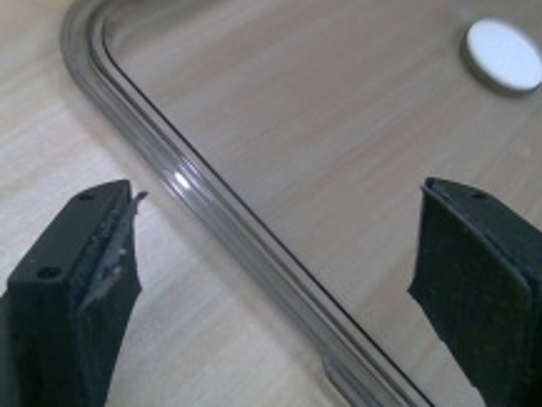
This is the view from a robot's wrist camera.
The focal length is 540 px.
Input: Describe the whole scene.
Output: Two dark gripper fingers reach in from the left and right over a surface with light wood grain. A clear, shiny object with a ridged edge and a rounded corner runs diagonally between them, and a round white object sits at the upper right.
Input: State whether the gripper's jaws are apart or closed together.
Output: Apart
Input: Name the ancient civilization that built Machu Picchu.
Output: Machu Picchu was built by the Inca.
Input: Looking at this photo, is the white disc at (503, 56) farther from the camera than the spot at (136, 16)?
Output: Yes.
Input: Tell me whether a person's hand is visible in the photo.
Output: No, no hand is visible.
